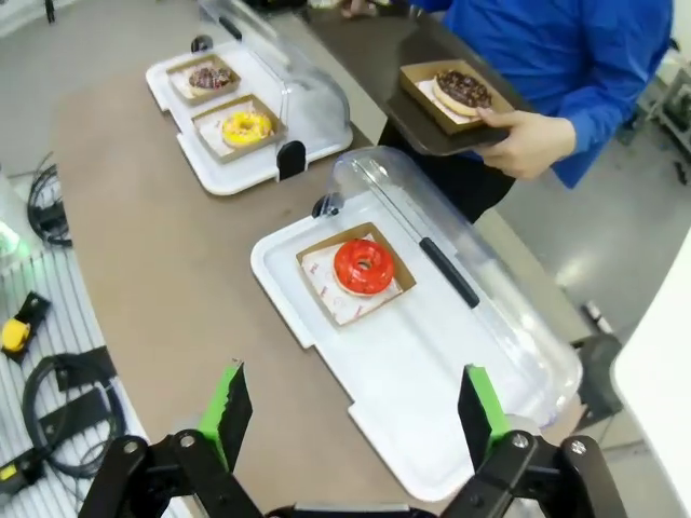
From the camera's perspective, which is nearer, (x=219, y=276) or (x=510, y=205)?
(x=219, y=276)

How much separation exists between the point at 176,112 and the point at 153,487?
0.774 m

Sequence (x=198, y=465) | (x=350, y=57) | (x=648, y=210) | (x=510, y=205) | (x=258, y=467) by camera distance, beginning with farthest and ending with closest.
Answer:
(x=648, y=210), (x=510, y=205), (x=350, y=57), (x=258, y=467), (x=198, y=465)

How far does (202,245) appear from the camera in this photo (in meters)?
0.594

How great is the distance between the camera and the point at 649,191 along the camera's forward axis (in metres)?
2.481

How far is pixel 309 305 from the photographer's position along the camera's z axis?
1.867ft

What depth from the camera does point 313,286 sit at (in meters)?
0.576

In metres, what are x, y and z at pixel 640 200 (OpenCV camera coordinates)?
(2.283, -0.523, 2.389)

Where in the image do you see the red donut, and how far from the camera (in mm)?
(364, 267), 601 mm

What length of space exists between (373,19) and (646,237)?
8.665 ft

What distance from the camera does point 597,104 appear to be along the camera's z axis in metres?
0.494

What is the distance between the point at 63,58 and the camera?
2011mm

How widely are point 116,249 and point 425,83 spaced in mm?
541

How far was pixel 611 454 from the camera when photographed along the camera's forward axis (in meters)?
0.800

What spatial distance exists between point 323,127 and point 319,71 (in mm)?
143

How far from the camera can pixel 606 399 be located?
117.6 cm

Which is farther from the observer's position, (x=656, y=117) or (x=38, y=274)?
(x=656, y=117)

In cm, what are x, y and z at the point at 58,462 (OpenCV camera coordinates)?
(-51.3, 34.8, 49.7)
